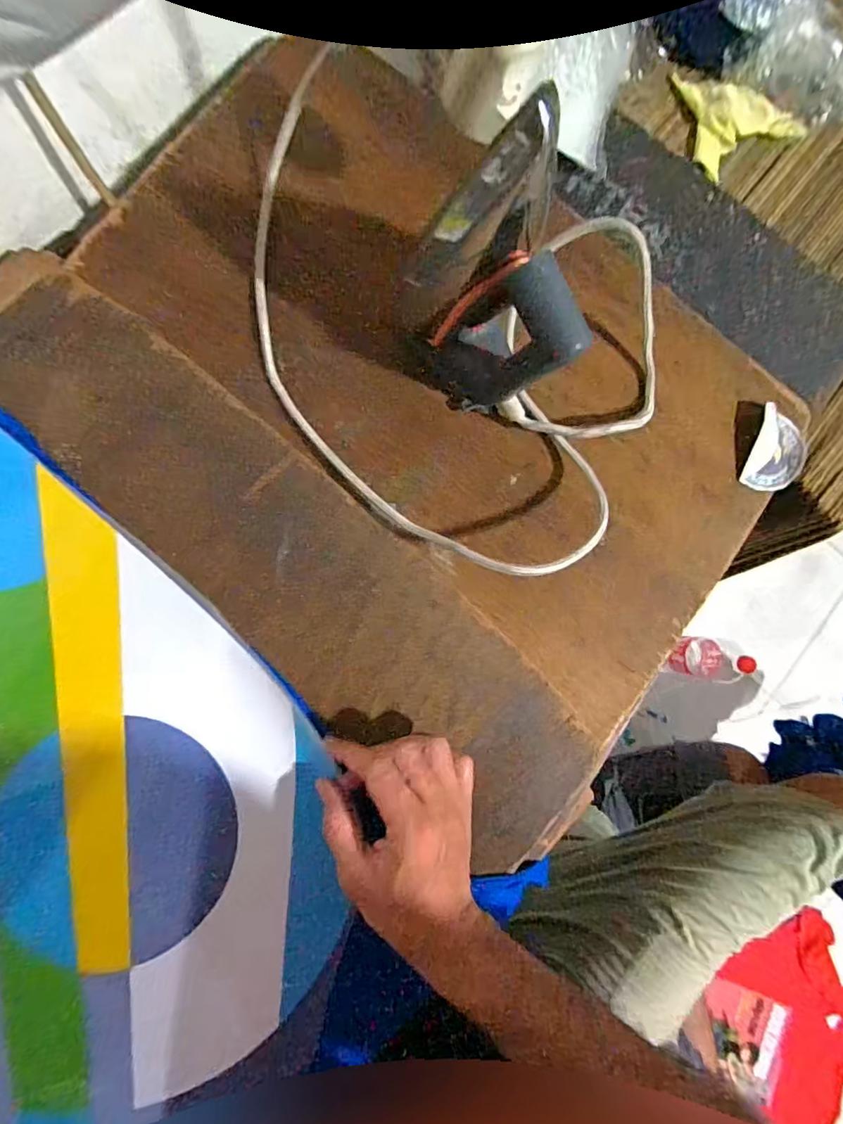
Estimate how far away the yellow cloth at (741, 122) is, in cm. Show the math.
Endpoints: (669, 75), (719, 173)
Physical span ≈ 9.8 cm
Apparent span = √((719 − 669)² + (173 − 75)²) = 110 px
Focal length ≈ 540 px
Depth = focal length × physical span ÷ apparent span = 540 × 9.8 ÷ 110 = 48.1 cm
